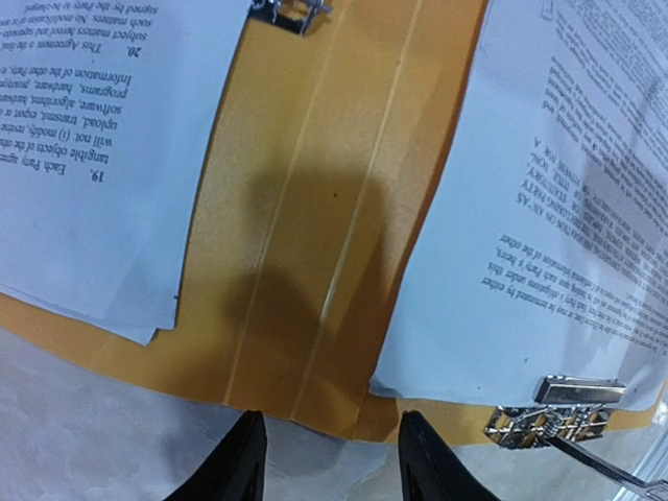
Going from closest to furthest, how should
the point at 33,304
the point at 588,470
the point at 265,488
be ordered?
the point at 33,304 → the point at 265,488 → the point at 588,470

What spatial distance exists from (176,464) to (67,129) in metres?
0.11

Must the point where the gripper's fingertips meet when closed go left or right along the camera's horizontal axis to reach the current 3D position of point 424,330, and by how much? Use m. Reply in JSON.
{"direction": "right", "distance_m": 0.025}

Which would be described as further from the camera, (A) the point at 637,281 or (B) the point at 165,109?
(A) the point at 637,281

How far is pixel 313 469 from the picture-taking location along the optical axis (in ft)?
0.35

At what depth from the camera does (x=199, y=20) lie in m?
0.08

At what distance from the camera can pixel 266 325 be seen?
9.4 centimetres

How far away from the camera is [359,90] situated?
9.3cm

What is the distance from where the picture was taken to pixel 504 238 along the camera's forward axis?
0.09m

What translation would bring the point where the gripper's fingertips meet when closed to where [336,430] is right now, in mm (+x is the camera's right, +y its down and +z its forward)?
(1, 5, 8)

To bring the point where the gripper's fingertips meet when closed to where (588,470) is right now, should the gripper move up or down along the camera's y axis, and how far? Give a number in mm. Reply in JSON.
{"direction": "down", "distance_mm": 75}

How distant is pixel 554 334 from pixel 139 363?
133 millimetres

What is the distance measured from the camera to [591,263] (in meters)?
0.10

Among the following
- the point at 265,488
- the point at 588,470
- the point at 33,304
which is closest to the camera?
the point at 33,304

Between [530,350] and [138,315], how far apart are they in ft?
0.39

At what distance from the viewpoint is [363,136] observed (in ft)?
0.31

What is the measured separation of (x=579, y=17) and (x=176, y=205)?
0.522 feet

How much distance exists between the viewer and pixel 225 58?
81mm

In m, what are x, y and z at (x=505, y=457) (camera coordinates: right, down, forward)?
(0.075, 0.091, 0.121)

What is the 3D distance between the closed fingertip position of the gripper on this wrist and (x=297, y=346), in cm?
2.7

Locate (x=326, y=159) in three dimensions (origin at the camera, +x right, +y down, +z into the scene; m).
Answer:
(-0.001, -0.023, 0.093)

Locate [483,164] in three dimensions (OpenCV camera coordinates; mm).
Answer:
(41, -22, 88)

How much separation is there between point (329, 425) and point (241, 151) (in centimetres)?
8.4

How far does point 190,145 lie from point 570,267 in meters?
0.12

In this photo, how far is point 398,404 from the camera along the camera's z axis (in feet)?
0.33

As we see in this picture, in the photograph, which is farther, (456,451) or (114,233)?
(456,451)

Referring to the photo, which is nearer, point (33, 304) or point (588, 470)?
point (33, 304)
